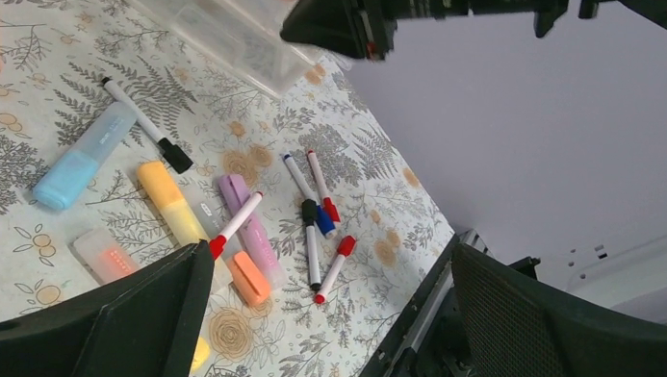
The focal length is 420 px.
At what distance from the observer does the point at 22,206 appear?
0.27 metres

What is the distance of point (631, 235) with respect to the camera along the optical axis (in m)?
0.39

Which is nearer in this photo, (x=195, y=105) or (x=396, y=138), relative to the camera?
(x=195, y=105)

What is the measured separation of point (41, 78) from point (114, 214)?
0.416ft

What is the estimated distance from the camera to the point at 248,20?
45.8cm

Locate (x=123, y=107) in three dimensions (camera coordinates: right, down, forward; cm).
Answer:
(-17.8, -6.9, 35.0)

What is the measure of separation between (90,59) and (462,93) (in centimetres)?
57.9

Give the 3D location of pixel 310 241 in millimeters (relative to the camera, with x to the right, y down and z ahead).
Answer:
(-24, 56, 434)

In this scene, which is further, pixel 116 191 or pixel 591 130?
pixel 591 130

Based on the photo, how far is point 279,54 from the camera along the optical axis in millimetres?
496

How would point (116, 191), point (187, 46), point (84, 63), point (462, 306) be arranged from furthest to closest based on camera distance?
point (187, 46) → point (84, 63) → point (116, 191) → point (462, 306)

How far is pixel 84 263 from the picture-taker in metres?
0.27

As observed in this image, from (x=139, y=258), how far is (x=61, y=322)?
24.8 centimetres

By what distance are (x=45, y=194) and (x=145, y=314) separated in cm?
22.1

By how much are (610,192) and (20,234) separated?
30.56 inches

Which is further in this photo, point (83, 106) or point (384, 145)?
point (384, 145)

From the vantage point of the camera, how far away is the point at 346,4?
0.931 ft

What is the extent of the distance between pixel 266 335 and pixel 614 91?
0.63m

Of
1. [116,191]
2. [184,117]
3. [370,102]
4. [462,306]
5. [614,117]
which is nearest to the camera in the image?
[462,306]

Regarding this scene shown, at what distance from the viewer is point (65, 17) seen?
373mm

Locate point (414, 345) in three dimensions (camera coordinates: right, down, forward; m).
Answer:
(0.093, 0.181, 0.470)

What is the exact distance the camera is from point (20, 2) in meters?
0.35

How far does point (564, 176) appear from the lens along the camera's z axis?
69.9cm
